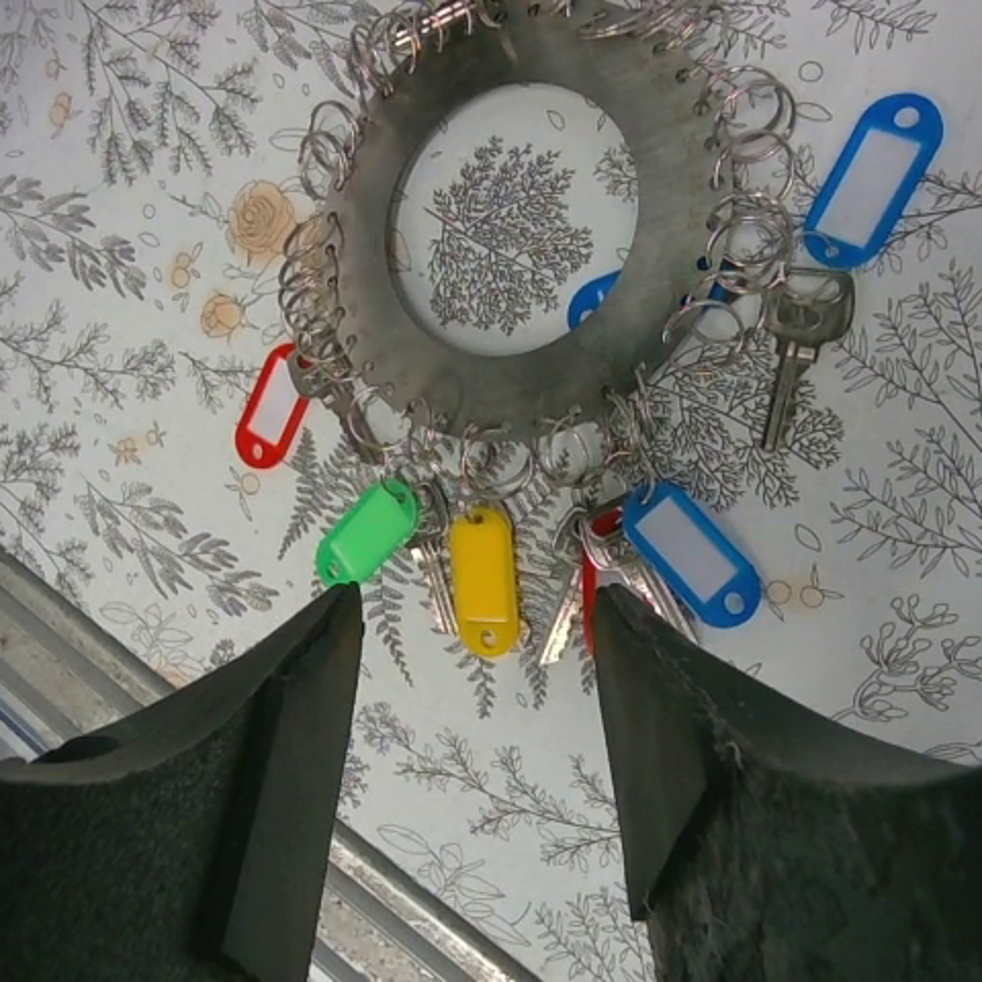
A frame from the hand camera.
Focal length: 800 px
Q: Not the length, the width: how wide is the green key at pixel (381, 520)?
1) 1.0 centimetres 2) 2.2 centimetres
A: 2
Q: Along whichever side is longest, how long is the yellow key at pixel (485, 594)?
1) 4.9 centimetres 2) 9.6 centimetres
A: 1
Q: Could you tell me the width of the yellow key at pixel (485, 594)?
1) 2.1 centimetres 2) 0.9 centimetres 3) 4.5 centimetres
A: 1
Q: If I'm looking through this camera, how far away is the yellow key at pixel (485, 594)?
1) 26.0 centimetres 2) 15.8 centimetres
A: 1
